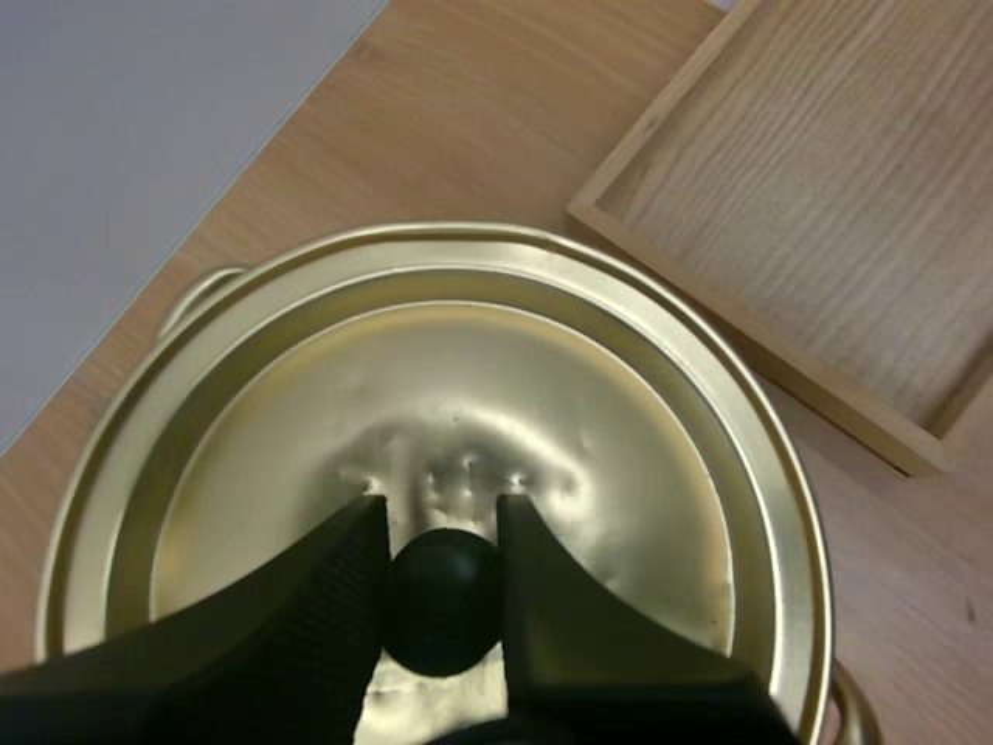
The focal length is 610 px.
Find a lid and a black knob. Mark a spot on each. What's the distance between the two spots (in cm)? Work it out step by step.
Lid: pixel (464, 388), depth ≈ 15.4 cm
Black knob: pixel (442, 598), depth ≈ 11.5 cm
Difference in the image plane ≈ 3.9 cm
Depth difference = 15.4 - 11.5 = 3.9 cm
Total distance = √(difference in the image plane² + depth difference²) = √(3.9² + 3.9²) = 5.5 cm
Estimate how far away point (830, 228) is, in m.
0.229
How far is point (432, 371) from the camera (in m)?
0.155
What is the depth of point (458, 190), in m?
0.267
